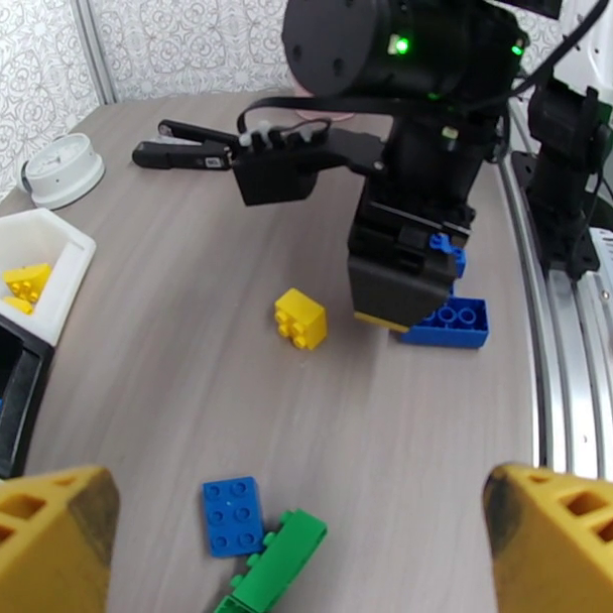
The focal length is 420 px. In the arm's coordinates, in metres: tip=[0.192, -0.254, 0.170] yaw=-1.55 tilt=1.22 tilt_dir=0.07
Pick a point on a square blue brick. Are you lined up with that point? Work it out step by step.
Square blue brick: pixel (232, 516)
Spot straight below the gripper: (326, 561)
Error right in the image ~ -0.052 m
Error up in the image ~ 0.026 m
Image right, in the arm's axes = (cos(yaw), sin(yaw)) = (cos(-1.55), sin(-1.55)) = (0.021, -1.000)
Image up, in the arm's axes = (-sin(yaw), cos(yaw)) = (1.000, 0.021)
Move = error right * image right + error up * image up = -0.052 * (0.021, -1.000) + 0.026 * (1.000, 0.021) = (0.025, 0.053) m
New position = tip + move = (0.192, -0.254) + (0.025, 0.053) = (0.217, -0.201) m
Distance to move = sqrt(0.025**2 + 0.053**2) = 0.059 m
Lined up (within 0.02 m)? 0.059 >= 0.02, so no
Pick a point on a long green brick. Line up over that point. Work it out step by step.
Long green brick: pixel (272, 566)
Spot straight below the gripper: (326, 561)
Error right in the image ~ -0.027 m
Error up in the image ~ -0.005 m
Image right, in the arm's axes = (cos(yaw), sin(yaw)) = (cos(-1.55), sin(-1.55)) = (0.021, -1.000)
Image up, in the arm's axes = (-sin(yaw), cos(yaw)) = (1.000, 0.021)
Move = error right * image right + error up * image up = -0.027 * (0.021, -1.000) + (-0.005) * (1.000, 0.021) = (-0.006, 0.027) m
New position = tip + move = (0.192, -0.254) + (-0.006, 0.027) = (0.186, -0.227) m
Distance to move = sqrt((-0.006)**2 + 0.027**2) = 0.028 m
Lined up to begin with (within 0.02 m)? 0.028 >= 0.02, so no
